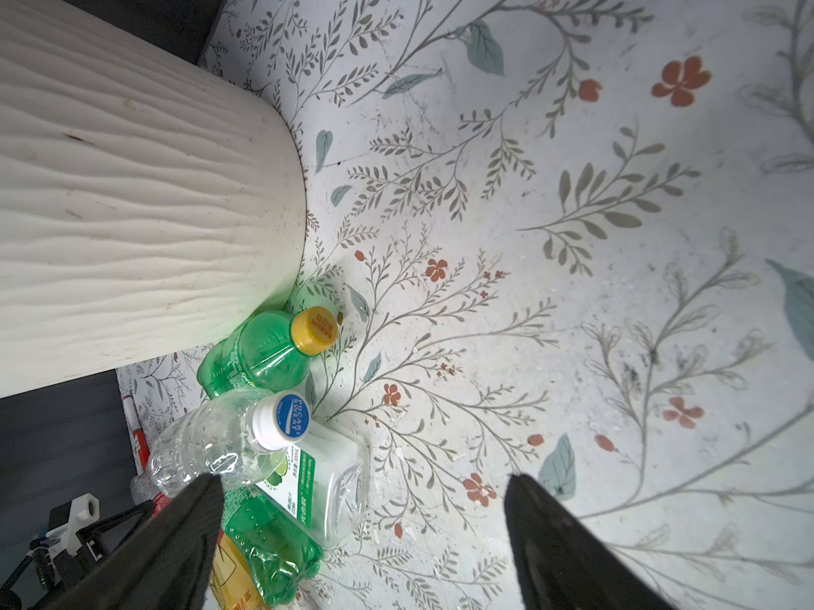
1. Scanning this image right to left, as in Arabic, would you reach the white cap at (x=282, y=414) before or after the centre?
after
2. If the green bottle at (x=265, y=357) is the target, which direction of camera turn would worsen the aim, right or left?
right
